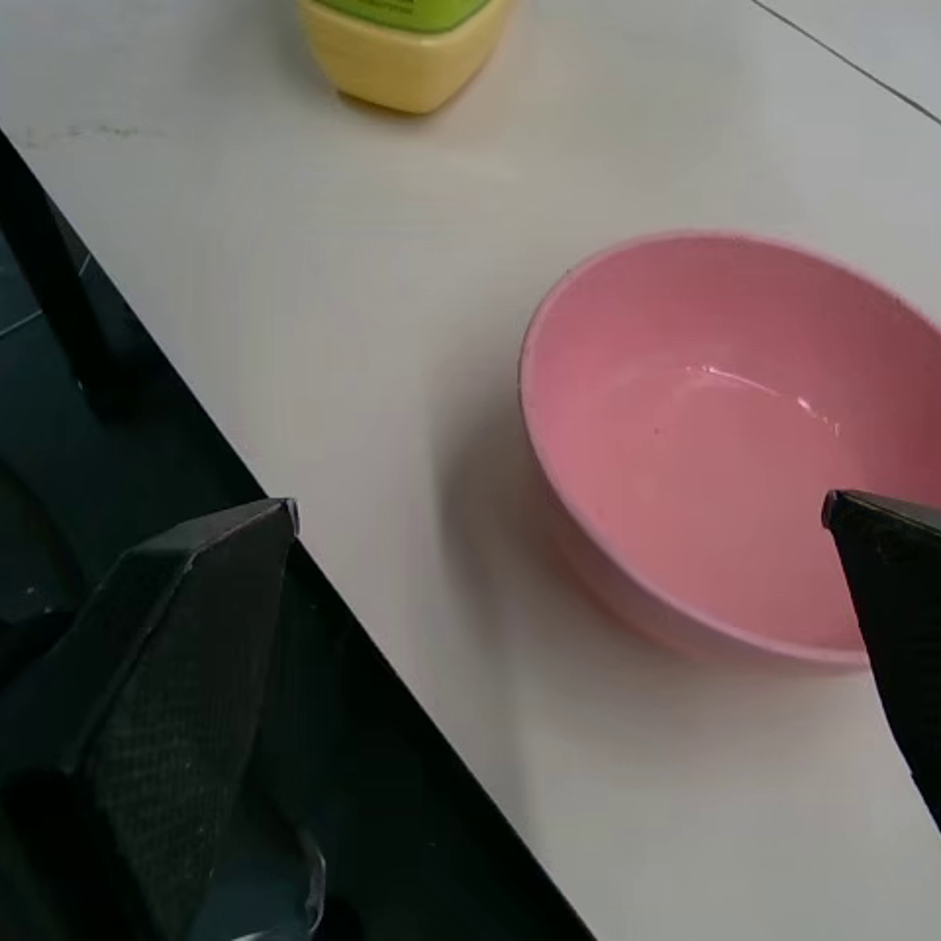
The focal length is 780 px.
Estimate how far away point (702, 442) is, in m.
0.247
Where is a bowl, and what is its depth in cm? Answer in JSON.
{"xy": [716, 381], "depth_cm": 25.8}
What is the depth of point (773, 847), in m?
0.193
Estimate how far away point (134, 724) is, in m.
0.061
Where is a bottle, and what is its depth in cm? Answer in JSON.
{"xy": [395, 53], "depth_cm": 28.9}
